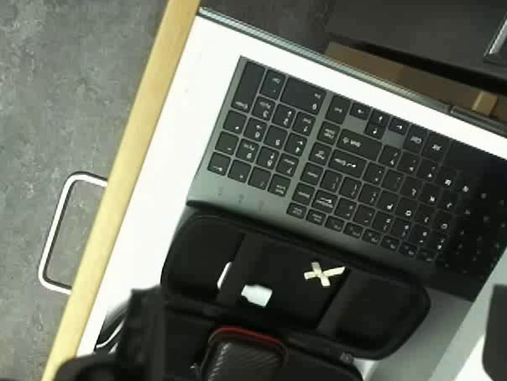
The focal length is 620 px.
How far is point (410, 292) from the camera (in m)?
0.556
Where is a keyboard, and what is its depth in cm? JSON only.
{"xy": [378, 180], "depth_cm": 53.0}
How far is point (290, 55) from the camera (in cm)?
48.0
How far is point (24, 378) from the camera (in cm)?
141.9
